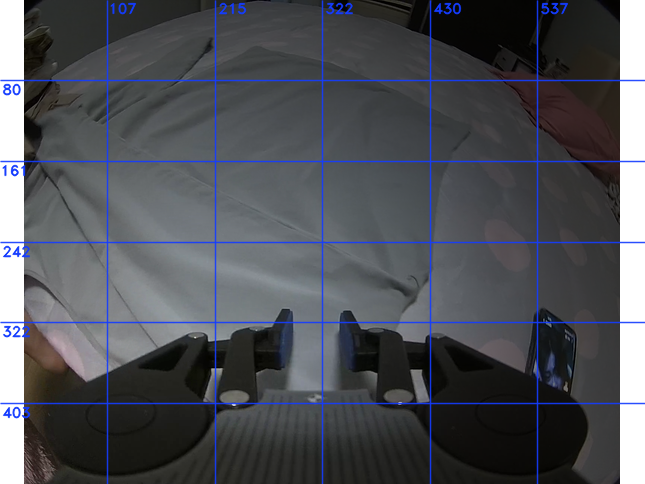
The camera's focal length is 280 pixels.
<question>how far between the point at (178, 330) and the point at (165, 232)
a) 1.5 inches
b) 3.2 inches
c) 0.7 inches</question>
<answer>b</answer>
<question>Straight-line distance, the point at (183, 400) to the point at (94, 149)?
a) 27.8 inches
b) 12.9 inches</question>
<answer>b</answer>
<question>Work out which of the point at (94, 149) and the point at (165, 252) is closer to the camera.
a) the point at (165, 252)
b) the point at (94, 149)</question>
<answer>a</answer>
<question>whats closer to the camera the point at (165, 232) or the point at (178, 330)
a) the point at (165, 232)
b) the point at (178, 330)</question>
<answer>b</answer>
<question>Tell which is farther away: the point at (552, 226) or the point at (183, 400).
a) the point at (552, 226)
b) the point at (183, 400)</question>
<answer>a</answer>
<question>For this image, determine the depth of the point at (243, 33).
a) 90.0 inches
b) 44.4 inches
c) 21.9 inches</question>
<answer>c</answer>
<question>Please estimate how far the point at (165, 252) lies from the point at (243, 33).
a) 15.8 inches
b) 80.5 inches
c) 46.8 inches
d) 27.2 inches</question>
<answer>d</answer>
